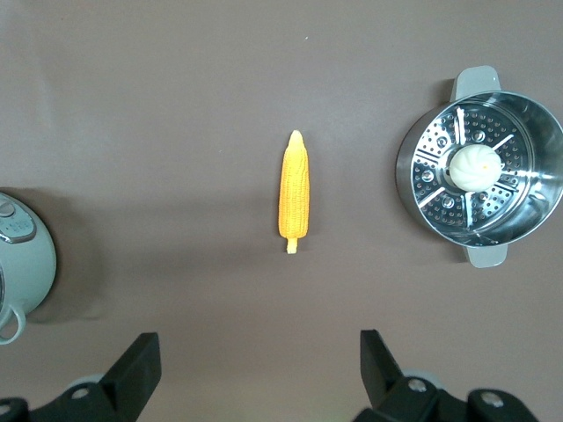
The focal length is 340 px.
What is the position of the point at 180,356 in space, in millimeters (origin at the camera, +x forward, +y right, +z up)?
(657, -200, -280)

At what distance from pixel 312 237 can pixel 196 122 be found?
28.4cm

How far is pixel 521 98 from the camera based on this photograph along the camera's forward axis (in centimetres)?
49.9

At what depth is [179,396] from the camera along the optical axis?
0.672 m

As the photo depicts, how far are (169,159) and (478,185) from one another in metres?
0.521

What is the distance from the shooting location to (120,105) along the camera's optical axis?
1.896ft

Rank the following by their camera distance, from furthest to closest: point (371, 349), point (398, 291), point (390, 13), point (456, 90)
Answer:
point (398, 291), point (390, 13), point (456, 90), point (371, 349)

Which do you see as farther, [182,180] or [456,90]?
[182,180]

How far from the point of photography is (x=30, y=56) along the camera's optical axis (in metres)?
0.567

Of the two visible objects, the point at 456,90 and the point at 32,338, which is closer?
the point at 456,90

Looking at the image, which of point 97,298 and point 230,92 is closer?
point 230,92

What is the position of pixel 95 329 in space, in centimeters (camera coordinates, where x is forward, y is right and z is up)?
(65.1, -36.3, -22.6)

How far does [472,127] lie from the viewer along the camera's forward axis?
571mm

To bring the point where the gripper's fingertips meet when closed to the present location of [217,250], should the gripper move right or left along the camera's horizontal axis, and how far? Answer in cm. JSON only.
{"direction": "left", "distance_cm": 10.9}

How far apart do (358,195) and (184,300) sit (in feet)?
1.227

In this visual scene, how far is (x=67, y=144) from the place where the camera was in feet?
1.939

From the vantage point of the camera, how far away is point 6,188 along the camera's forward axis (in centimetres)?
60.6

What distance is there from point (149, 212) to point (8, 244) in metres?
0.207

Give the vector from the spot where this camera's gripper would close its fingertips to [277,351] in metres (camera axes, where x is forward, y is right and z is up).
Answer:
(0.488, -0.001, -0.207)

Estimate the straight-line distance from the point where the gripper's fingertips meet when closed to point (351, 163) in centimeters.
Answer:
46.5

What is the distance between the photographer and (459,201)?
596 mm

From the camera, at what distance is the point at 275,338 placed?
25.47 inches

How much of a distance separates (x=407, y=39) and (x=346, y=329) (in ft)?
1.700

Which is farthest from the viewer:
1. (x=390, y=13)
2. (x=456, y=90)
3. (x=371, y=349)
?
(x=390, y=13)

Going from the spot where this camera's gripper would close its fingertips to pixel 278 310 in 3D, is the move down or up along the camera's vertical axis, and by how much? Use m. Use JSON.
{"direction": "down", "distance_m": 0.125}

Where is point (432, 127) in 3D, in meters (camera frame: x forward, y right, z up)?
(0.575, 0.252, 0.144)

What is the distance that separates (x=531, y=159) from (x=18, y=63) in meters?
0.877
